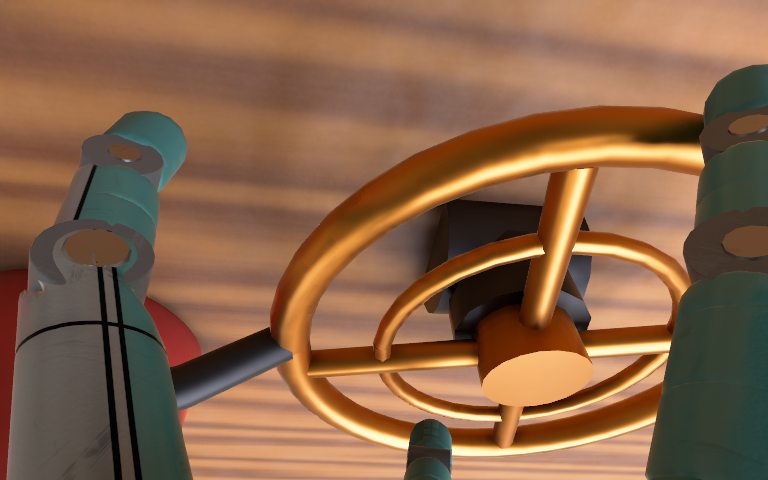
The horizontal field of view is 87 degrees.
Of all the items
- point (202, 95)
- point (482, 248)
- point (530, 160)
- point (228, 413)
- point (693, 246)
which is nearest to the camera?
point (693, 246)

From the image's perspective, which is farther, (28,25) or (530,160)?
(28,25)

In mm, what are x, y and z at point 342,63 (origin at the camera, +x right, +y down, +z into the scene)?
(-15, -66, 151)

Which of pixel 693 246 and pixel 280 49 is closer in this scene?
pixel 693 246

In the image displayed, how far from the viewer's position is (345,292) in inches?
9.35

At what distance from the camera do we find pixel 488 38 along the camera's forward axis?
0.146 meters

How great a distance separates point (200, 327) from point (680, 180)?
27.7cm

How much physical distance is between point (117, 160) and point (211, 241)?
123mm

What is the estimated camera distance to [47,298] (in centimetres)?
6.1

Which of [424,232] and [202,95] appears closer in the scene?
[202,95]

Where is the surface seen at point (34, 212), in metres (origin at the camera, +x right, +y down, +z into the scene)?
(-0.166, -0.013, 0.192)

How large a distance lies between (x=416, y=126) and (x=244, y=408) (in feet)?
0.908

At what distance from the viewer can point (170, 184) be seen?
18.4 cm

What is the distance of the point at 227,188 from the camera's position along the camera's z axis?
0.611ft

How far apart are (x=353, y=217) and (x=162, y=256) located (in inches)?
5.78

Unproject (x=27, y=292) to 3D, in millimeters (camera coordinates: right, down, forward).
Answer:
(-56, 8, 63)

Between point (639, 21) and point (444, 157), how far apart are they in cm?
10.1

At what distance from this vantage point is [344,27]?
14.2 cm

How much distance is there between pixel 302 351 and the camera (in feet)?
0.529

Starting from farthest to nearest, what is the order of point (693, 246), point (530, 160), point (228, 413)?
point (228, 413)
point (530, 160)
point (693, 246)

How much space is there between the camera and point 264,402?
0.324 meters

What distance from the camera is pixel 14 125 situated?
0.163 metres

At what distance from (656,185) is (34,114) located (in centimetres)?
27.1
